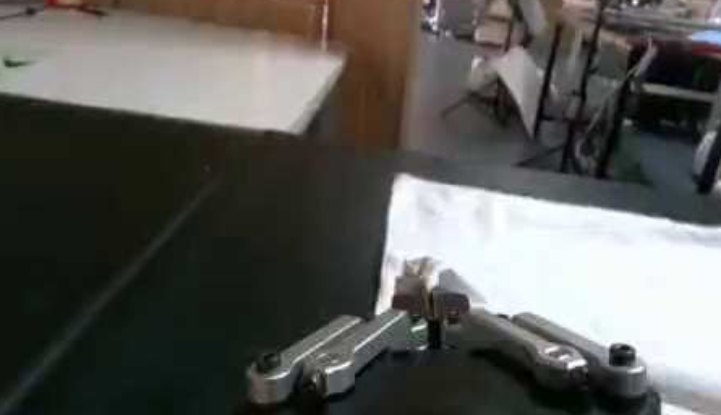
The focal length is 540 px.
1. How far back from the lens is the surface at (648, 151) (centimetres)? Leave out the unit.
326.2
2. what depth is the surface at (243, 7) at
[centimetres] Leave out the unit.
119.4
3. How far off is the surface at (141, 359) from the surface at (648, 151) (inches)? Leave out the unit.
141.1
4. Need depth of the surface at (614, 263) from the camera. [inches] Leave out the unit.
16.4
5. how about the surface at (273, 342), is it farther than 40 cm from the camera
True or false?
false
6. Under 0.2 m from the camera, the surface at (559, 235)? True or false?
false
